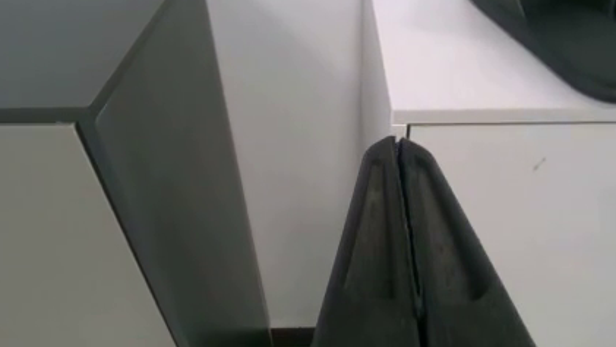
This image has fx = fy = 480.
**Question:** Between point 32,169 and point 306,246, which is further from where the shot was taken?
**Answer:** Point 306,246.

**Question:** Say the depth of point 110,196.
**Answer:** Approx. 315 millimetres.

**Question:** I need to know: is point 338,133 over 1400 millimetres from the camera? Return a boolean.
**Answer:** False

**Question:** Tell me how far into the scene point 286,264 sits, measured from the camera.
**Answer:** Approx. 816 millimetres.

**Question:** Range to point 584,22?
**Answer:** Approx. 287 millimetres.

**Question:** Depth estimate for point 568,144, please.
**Answer:** Approx. 264 millimetres.

